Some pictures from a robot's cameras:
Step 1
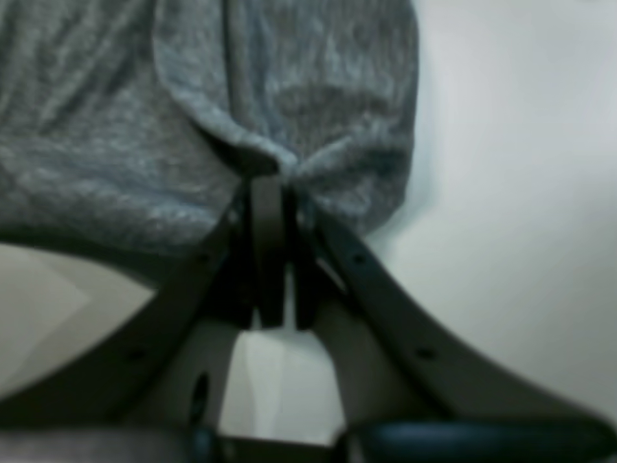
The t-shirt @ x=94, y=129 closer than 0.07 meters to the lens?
No
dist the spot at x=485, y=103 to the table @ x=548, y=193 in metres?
0.053 meters
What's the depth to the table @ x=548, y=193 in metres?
0.176 meters
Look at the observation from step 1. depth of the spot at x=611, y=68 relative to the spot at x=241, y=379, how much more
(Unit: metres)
0.039 meters
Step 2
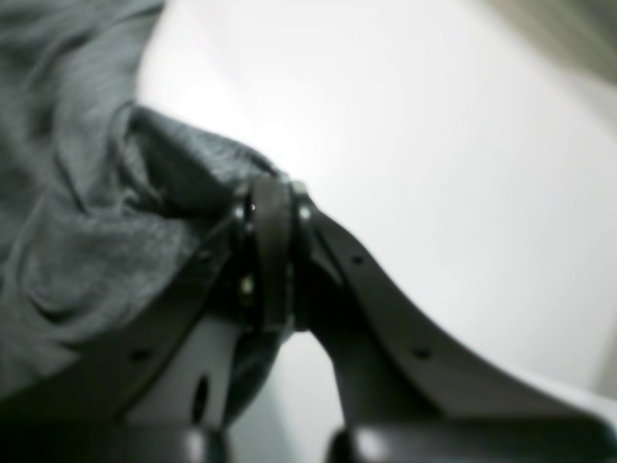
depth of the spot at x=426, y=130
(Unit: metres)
0.311 meters
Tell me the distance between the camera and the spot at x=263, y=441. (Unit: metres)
0.209 meters
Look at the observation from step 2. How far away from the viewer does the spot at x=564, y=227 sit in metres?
0.323 meters
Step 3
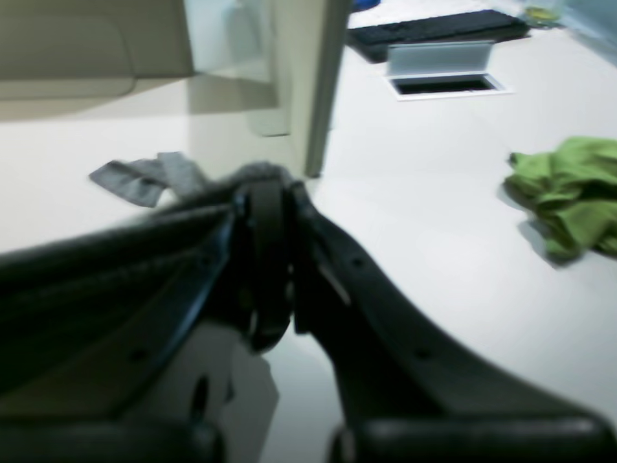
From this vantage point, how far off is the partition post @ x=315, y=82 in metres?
0.382 meters
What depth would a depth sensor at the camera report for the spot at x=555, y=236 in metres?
0.428 meters
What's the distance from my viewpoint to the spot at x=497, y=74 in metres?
0.735 meters
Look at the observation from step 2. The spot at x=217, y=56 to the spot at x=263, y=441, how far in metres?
0.273 meters
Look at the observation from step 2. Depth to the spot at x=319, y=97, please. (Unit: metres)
0.290 meters
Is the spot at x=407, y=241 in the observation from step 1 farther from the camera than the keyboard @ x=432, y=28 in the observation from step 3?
No
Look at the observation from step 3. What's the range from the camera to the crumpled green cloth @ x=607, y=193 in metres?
0.438 meters
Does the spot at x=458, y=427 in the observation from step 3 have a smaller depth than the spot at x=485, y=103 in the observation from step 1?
Yes
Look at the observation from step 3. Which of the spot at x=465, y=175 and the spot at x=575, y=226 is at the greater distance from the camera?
The spot at x=465, y=175
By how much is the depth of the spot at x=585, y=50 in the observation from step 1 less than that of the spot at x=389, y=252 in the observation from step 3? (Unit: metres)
0.213 meters
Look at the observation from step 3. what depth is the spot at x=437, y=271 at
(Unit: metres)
0.394 meters
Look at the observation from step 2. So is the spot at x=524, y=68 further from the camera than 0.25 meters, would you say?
Yes
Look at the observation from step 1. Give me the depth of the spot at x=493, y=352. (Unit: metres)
0.161 meters
